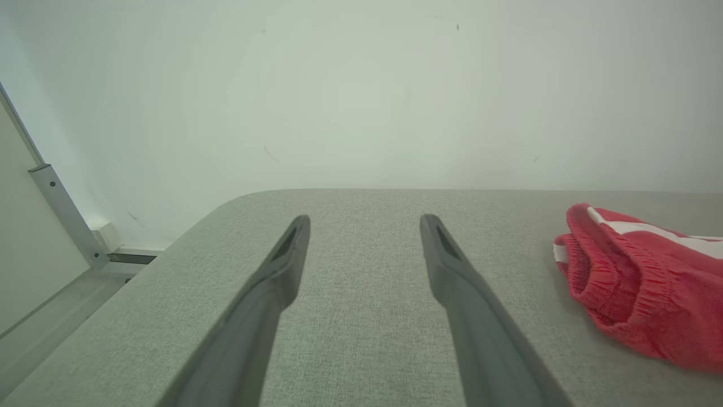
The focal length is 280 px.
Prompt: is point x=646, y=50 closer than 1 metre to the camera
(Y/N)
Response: Y

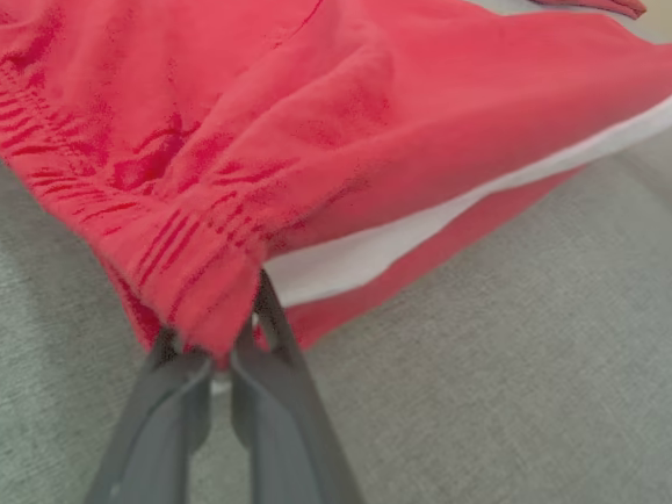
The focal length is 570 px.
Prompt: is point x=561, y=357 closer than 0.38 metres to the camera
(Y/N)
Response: Y

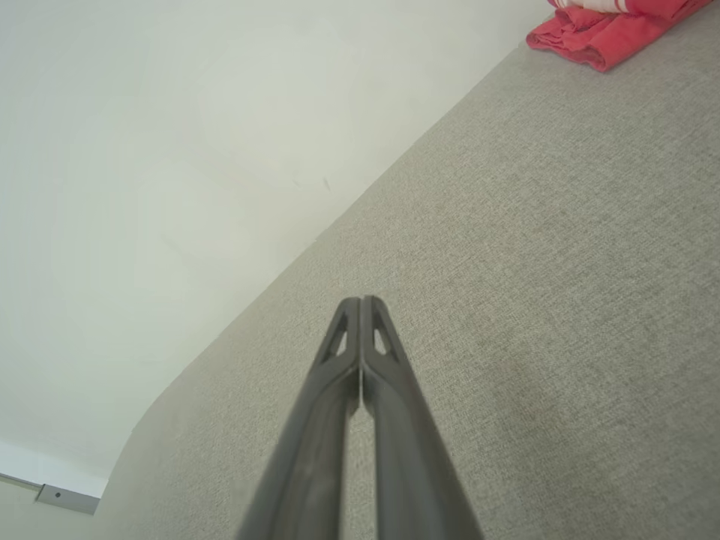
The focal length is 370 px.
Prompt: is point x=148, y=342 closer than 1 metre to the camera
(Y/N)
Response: Y

